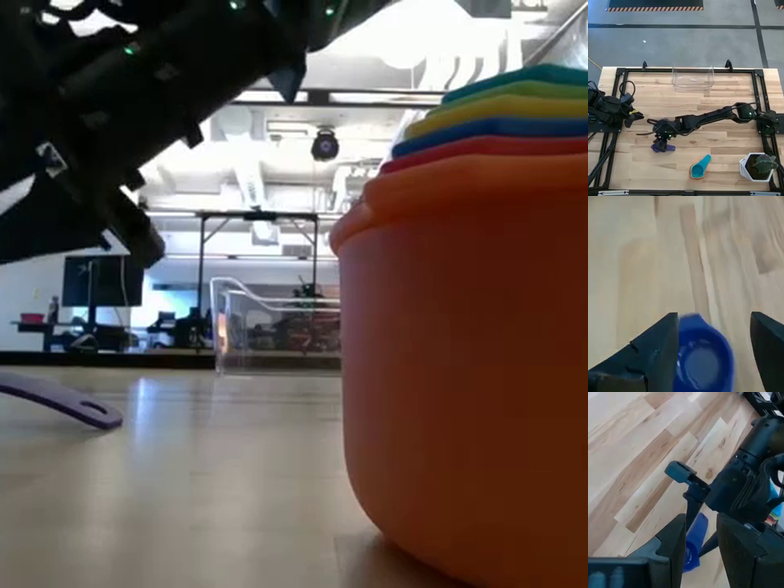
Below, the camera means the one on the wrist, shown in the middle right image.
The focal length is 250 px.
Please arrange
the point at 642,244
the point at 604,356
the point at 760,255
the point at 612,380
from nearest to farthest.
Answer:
the point at 612,380, the point at 760,255, the point at 604,356, the point at 642,244

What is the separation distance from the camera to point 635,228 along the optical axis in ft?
0.882

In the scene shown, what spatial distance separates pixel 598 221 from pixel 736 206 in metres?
0.173

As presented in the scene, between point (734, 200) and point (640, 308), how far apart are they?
0.445 feet

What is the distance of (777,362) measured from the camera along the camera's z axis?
80mm

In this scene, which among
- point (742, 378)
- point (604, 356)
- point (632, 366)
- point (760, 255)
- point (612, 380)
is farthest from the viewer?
point (604, 356)

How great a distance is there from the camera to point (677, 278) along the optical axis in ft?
0.731

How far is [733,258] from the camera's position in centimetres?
20.7

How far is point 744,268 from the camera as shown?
20.0 centimetres

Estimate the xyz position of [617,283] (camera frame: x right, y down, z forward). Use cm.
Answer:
(-6.9, -1.1, 24.9)

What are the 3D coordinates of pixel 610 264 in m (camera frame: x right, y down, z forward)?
(-0.081, -0.031, 0.262)

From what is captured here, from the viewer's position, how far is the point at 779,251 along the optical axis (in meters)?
0.194

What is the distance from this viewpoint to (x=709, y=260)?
0.216m

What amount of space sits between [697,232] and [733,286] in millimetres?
69

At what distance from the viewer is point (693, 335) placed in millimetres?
183

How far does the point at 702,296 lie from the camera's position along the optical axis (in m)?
0.206

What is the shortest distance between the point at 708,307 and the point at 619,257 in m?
0.119

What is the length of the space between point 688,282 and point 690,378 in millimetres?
80

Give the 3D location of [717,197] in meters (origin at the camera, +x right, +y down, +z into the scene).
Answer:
(0.031, -0.097, 0.239)

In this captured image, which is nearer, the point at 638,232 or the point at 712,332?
the point at 712,332

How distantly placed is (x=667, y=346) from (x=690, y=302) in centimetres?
13.2

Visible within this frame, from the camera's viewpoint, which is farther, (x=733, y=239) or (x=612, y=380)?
(x=733, y=239)
